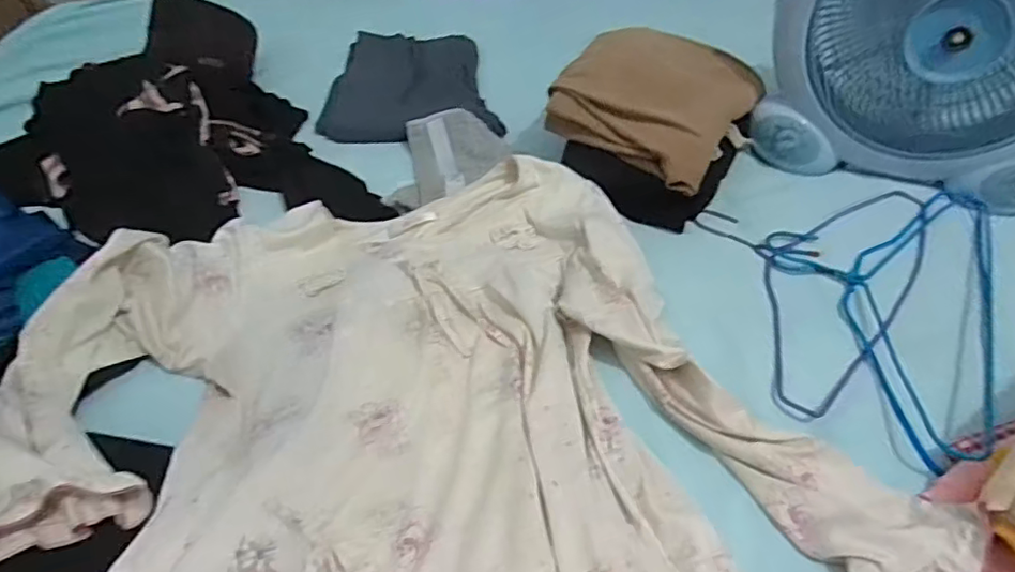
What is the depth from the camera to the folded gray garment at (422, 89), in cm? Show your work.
Opposite edges: (315, 127), (506, 128)
True size parallel to the image plane ≈ 28.3 cm
Size in the image = √((506 − 315)² + (128 − 127)²) = 191 px
Focal length ≈ 630 px
Distance from the camera = focal length × true size ÷ size in the image = 630 × 28.3 ÷ 191 = 93.3 cm
